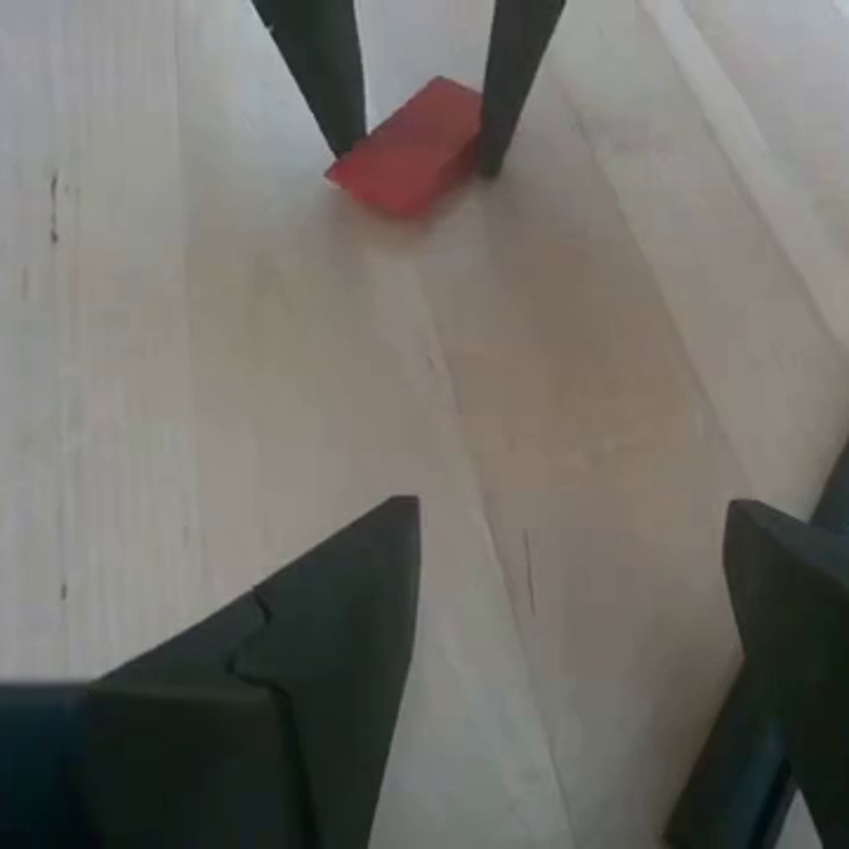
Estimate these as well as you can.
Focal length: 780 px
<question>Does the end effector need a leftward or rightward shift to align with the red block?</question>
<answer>left</answer>
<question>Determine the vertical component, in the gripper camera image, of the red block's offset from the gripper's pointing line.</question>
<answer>up: 2.0in</answer>
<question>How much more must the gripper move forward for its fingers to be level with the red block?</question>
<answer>3.4in</answer>
